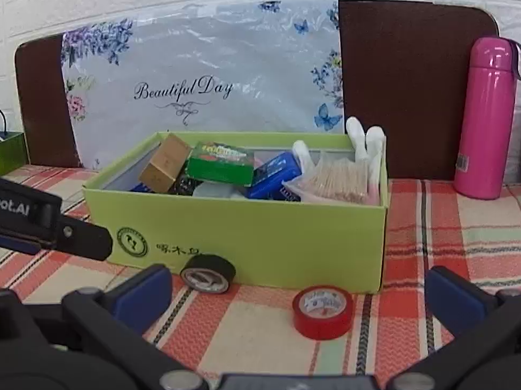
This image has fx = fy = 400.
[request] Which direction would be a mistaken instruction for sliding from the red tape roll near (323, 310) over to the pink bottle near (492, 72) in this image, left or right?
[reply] left
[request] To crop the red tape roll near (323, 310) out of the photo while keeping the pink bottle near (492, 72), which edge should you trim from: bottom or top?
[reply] bottom
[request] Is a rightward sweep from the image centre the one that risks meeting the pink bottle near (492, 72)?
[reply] yes
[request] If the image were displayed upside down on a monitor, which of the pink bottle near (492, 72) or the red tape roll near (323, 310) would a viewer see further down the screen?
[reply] the pink bottle
